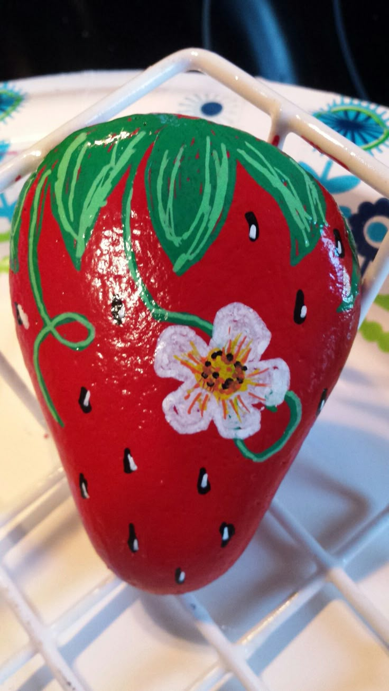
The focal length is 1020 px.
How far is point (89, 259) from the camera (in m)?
0.19
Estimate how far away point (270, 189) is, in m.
0.20
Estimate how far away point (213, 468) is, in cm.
19.3
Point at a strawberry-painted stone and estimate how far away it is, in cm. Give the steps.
Position in the image: (179, 332)
Edges: (179, 118), (179, 591)
Size in pixels = 591 − 118 = 473 px
Real size ≈ 9.0 cm
Depth = focal length × real size ÷ size in pixels = 1020 × 9.0 ÷ 473 = 19.4 cm
